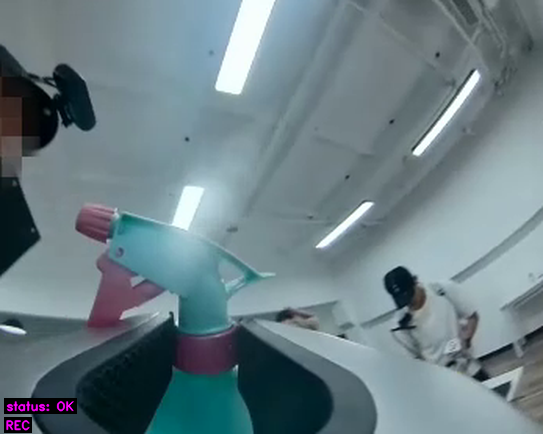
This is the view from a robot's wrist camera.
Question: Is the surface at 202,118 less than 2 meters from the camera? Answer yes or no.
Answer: no

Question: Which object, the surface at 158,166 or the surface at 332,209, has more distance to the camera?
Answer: the surface at 332,209

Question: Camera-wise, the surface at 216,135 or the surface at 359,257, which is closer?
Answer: the surface at 216,135

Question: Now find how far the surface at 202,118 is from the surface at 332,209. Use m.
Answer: 3.03 meters

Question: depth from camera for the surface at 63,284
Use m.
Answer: 2.94 meters

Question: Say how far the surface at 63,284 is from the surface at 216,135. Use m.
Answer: 3.57 meters

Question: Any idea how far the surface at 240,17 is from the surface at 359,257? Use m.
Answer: 5.47 meters

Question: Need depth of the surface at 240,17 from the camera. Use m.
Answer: 1.20 meters

